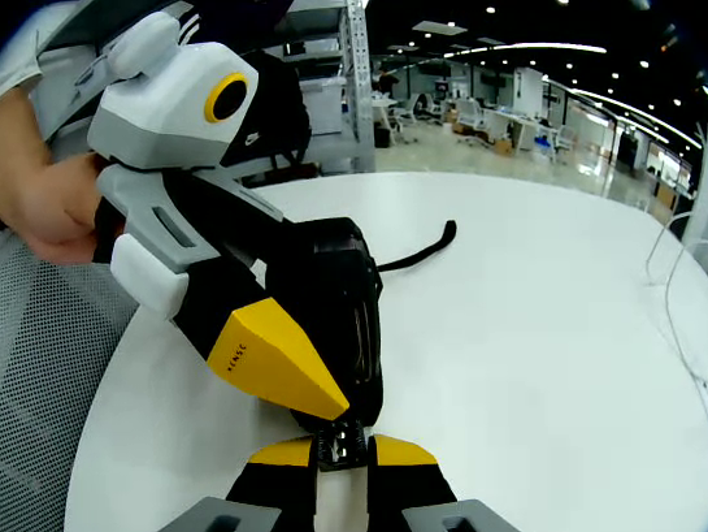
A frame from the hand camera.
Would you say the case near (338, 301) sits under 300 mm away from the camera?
yes

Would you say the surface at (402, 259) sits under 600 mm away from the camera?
yes

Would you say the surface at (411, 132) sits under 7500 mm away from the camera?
yes

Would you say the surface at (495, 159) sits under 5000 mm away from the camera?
yes

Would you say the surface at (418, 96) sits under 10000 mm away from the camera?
yes

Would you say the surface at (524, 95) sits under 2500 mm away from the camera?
no

